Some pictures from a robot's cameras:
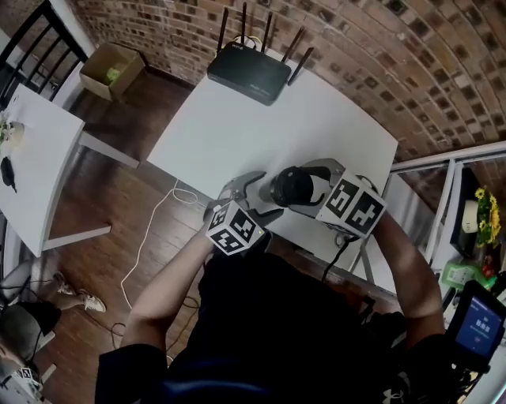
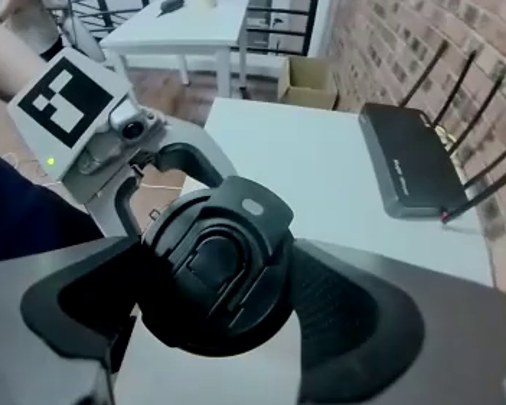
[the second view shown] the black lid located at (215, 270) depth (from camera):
11.1 cm
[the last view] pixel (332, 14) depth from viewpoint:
111.1 cm
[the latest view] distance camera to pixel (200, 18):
67.2 cm
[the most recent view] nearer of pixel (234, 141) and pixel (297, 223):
Pixel (297, 223)
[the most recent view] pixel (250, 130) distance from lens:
42.7 cm
